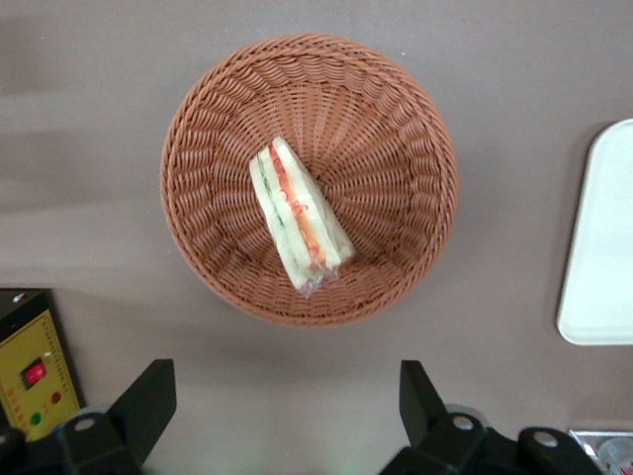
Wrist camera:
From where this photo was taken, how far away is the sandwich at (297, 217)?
0.345 meters from the camera.
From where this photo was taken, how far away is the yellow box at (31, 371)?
0.463 meters from the camera.
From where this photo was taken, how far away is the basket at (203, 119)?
0.370 meters from the camera.
